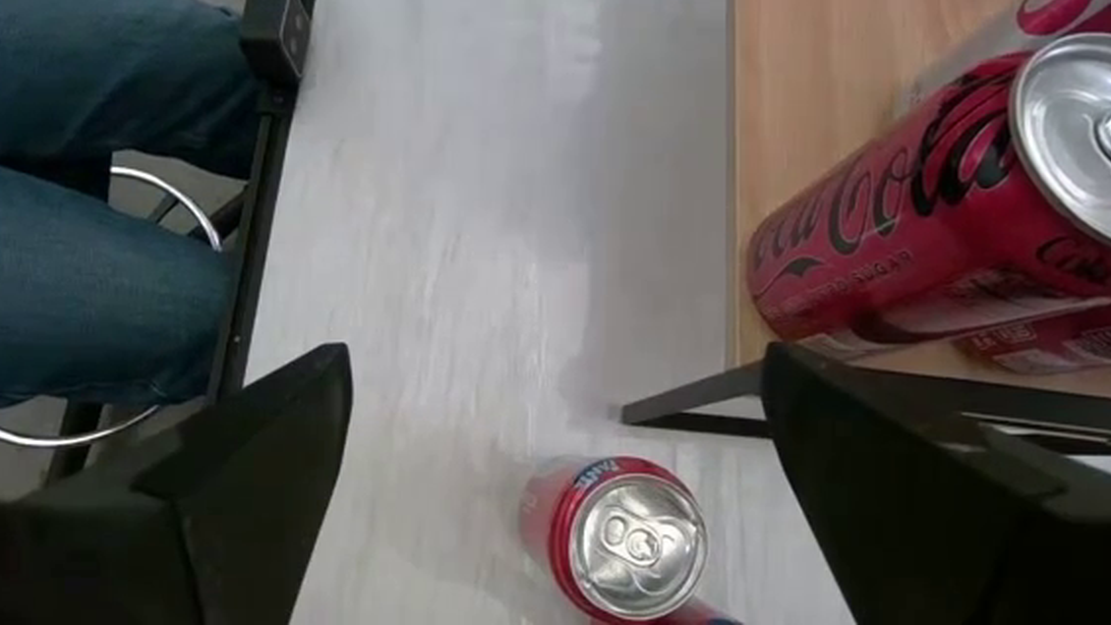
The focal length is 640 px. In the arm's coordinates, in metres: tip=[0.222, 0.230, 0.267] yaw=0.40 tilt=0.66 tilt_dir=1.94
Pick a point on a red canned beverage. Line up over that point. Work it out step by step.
Red canned beverage: at (1076, 340)
Spot straight below the gripper: (510, 440)
Offset right in the picture ≈ 0.171 m
Offset up in the picture ≈ 0.023 m
Picture right, in the arm's axes = (cos(yaw), sin(yaw)) = (cos(0.40), sin(0.40)) = (0.921, 0.389)
Picture up, in the arm's axes = (-sin(yaw), cos(yaw)) = (-0.389, 0.921)
Move = offset right × picture right + offset up × picture up = 0.171 × (0.921, 0.389) + 0.023 × (-0.389, 0.921) = (0.149, 0.088) m
Goal = tip + move = (0.222, 0.230) + (0.149, 0.088) = (0.371, 0.318) m
Length of the move = √(0.149² + 0.088²) = 0.173 m
Lined up before the move (within 0.02 m)? 0.173 ≥ 0.02, so no
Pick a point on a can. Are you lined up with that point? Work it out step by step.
Can: at (612, 527)
Spot straight below the gripper: (510, 440)
Offset right in the picture ≈ 0.036 m
Offset up in the picture ≈ -0.037 m
Picture right, in the arm's axes = (cos(yaw), sin(yaw)) = (cos(0.40), sin(0.40)) = (0.921, 0.389)
Picture up, in the arm's axes = (-sin(yaw), cos(yaw)) = (-0.389, 0.921)
Move = offset right × picture right + offset up × picture up = 0.036 × (0.921, 0.389) + (-0.037) × (-0.389, 0.921) = (0.048, -0.020) m
Goal = tip + move = (0.222, 0.230) + (0.048, -0.020) = (0.270, 0.210) m
Length of the move = √(0.048² + (-0.020)²) = 0.052 m
Lined up (within 0.02 m)? 0.052 ≥ 0.02, so no
